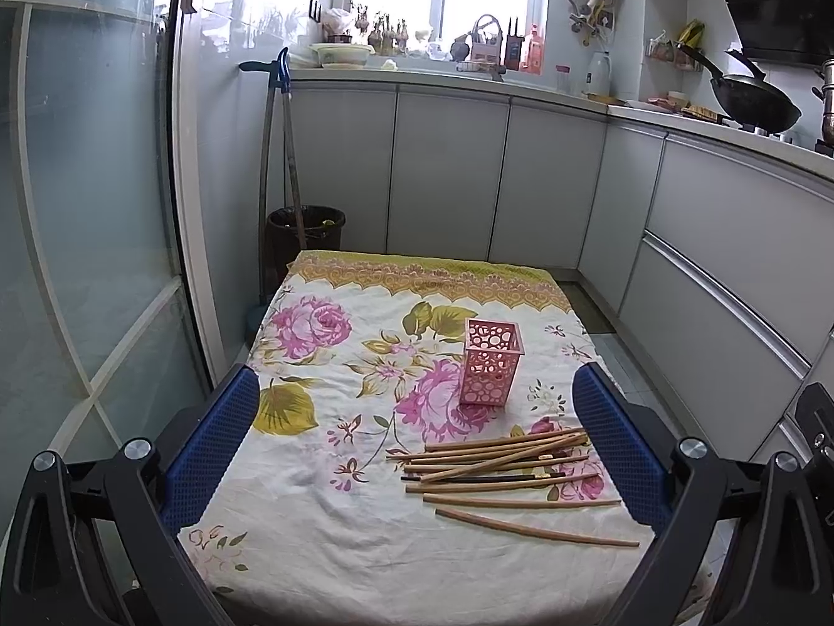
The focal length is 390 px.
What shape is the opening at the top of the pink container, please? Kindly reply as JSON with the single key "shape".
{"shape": "square"}
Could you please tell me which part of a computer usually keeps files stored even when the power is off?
The hard drive or SSD
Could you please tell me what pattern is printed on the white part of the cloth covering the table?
Pink flowers and leaves
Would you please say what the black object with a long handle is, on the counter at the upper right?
It is a wok or frying pan.
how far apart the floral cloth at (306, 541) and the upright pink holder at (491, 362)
Around 310 millimetres.
